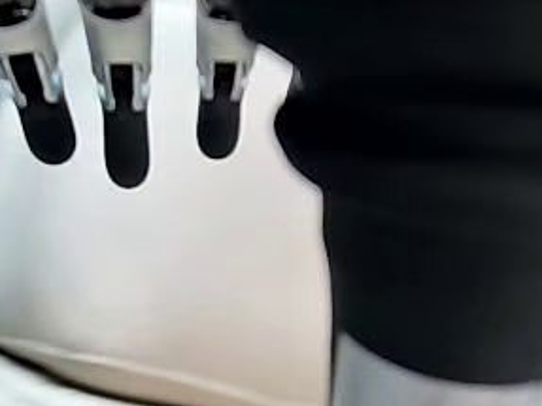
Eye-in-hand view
If I drew a straight line from the surface at (287,34) to the surface at (533,263), how long would it be, in centimeters? Number only.
3.4
The surface at (169,287) — depth, in centimeters? Number only.
25.4
Report the depth value at the surface at (287,34). (in centimeters) Number only.
6.4
Give me the range from the camera to the surface at (439,374). (in centimeters) Number only.
6.9
How far does the surface at (169,287) sit from the surface at (237,74), in centimeters? Number only.
12.9
What depth would a depth sensor at the camera report for the surface at (533,263), in centimeters? Number only.
6.2
